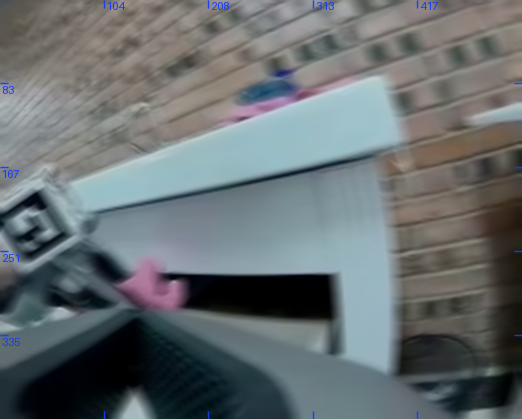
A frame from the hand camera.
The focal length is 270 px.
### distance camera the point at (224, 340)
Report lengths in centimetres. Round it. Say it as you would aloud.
Nine centimetres

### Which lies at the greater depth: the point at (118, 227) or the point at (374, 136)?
The point at (118, 227)

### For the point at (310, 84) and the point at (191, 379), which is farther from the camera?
The point at (310, 84)

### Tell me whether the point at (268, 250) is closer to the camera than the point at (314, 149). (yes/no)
No

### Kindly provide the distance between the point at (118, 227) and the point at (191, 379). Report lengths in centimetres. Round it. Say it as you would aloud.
Thirty-one centimetres

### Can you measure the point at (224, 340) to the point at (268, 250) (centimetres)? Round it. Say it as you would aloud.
Nineteen centimetres

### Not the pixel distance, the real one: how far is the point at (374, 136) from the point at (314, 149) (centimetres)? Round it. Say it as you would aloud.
Four centimetres

